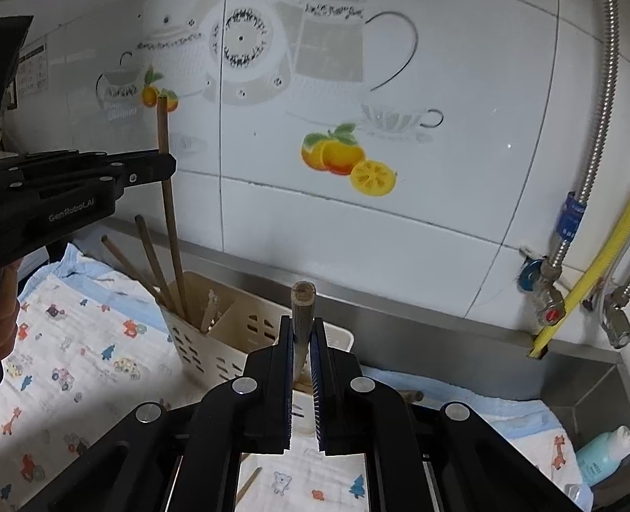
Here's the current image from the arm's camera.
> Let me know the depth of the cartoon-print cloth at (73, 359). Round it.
about 33 centimetres
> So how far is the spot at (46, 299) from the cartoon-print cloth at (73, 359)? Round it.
about 17 centimetres
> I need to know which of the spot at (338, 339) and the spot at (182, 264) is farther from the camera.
the spot at (182, 264)
